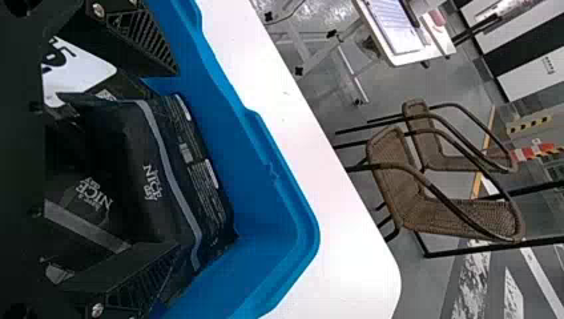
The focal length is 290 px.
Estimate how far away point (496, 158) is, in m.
1.52
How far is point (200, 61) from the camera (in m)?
0.23
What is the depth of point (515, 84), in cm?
766.4
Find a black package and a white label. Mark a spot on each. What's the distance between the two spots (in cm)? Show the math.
Black package: pixel (145, 146), depth ~ 17.7 cm
White label: pixel (75, 69), depth ~ 19.4 cm
Offset in the image plane ~ 7.8 cm
Depth offset = 19.4 - 17.7 = 1.7 cm
Total distance = sqrt(offset in the image plane**2 + depth offset**2) = sqrt(7.8**2 + 1.7**2) = 8.0 cm
